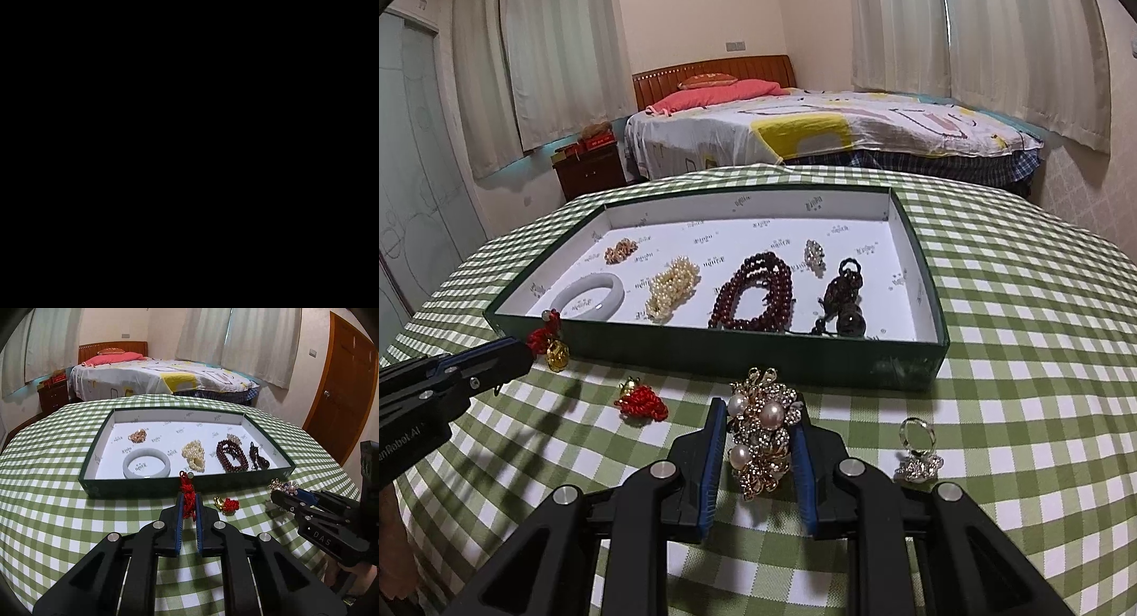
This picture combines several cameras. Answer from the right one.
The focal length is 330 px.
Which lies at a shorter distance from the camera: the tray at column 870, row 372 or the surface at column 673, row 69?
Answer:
tray at column 870, row 372
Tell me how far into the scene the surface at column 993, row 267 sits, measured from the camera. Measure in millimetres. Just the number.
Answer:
224
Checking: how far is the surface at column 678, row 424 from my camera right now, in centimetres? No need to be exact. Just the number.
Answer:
15
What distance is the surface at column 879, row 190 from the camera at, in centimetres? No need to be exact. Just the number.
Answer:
28
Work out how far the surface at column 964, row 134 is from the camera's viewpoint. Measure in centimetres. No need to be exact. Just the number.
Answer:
79
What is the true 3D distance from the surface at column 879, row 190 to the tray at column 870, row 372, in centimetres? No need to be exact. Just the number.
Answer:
21
